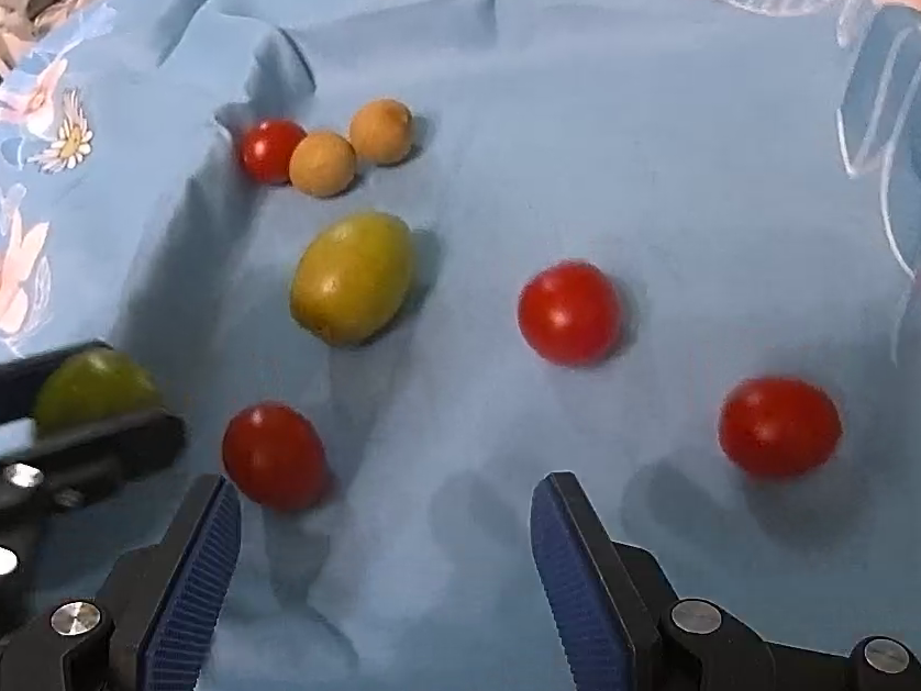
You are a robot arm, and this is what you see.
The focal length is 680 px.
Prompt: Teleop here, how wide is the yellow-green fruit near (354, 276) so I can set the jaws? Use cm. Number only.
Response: 3.4

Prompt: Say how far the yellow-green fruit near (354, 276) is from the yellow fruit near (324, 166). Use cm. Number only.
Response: 7.2

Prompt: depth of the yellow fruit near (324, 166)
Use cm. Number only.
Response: 25.7

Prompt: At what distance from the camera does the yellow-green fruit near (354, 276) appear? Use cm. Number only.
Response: 20.4

